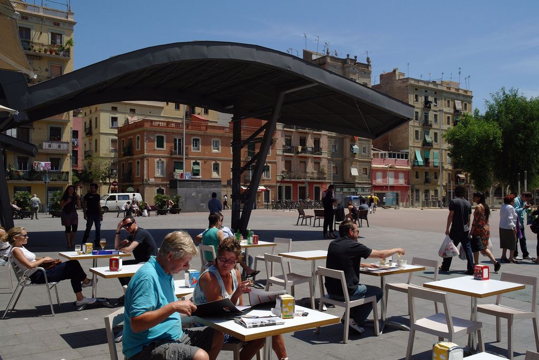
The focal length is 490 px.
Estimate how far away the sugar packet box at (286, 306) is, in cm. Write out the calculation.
Opposite edges: (285, 294), (285, 318)
Physical size ≈ 18.8 cm
Size in pixels = 318 − 294 = 24 px
Depth = focal length × physical size ÷ size in pixels = 490 × 18.8 ÷ 24 = 383.8 cm
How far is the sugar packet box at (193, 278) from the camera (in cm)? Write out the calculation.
Opposite edges: (192, 269), (192, 287)
Physical size ≈ 19.5 cm
Size in pixels = 287 − 269 = 18 px
Depth = focal length × physical size ÷ size in pixels = 490 × 19.5 ÷ 18 = 530.8 cm
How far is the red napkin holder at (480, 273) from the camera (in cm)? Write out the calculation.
Opposite edges: (473, 272), (489, 272)
Physical size ≈ 17.5 cm
Size in pixels = 489 − 473 = 16 px
Depth = focal length × physical size ÷ size in pixels = 490 × 17.5 ÷ 16 = 535.9 cm
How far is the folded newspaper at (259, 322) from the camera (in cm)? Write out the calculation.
Opposite edges: (236, 322), (285, 321)
Physical size ≈ 35.8 cm
Size in pixels = √((285 − 236)² + (322 − 321)²) = 49 px
Depth = focal length × physical size ÷ size in pixels = 490 × 35.8 ÷ 49 = 358.0 cm
